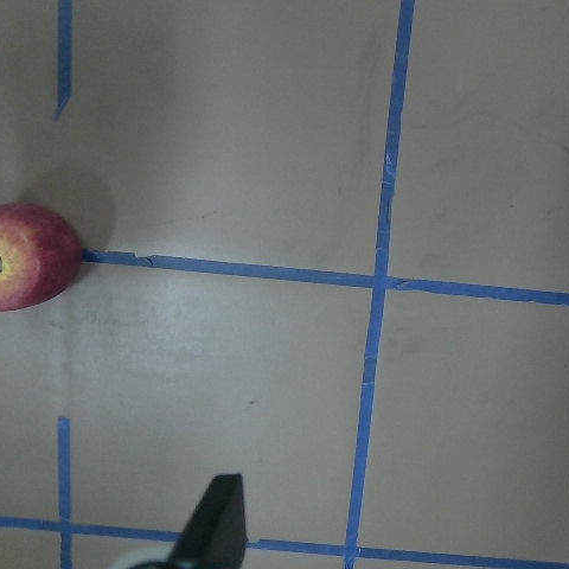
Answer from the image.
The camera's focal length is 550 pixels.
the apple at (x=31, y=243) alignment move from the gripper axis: Left 0.24 metres, up 0.06 metres.
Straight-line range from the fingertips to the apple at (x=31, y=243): 0.32 metres.
